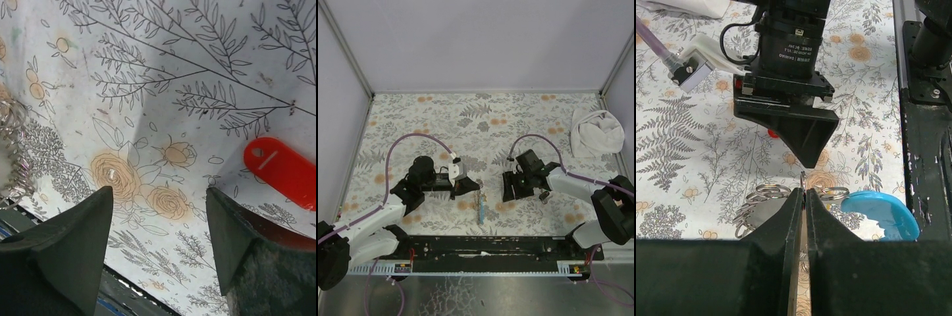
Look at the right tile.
Of the two, the spot at pixel (761, 72) and the spot at pixel (681, 102), which is closest to the camera?
A) the spot at pixel (761, 72)
B) the spot at pixel (681, 102)
Answer: A
How much farther away does the spot at pixel (725, 107) sit than the spot at pixel (791, 27)?
A) 0.18 meters
B) 0.07 meters
C) 0.11 meters
D) 0.04 meters
Answer: A
Report the depth value at the spot at pixel (889, 50).
A) 0.88 meters
B) 0.44 meters
C) 1.74 meters
D) 0.22 meters
Answer: B
Tell me the distance between the camera and the spot at pixel (655, 167).
A) 0.15 meters
B) 0.22 meters
C) 0.34 meters
Answer: C
Depth of the spot at pixel (821, 51) from the viewer?
A) 0.45 meters
B) 0.23 meters
C) 0.87 meters
D) 1.70 meters
Answer: A
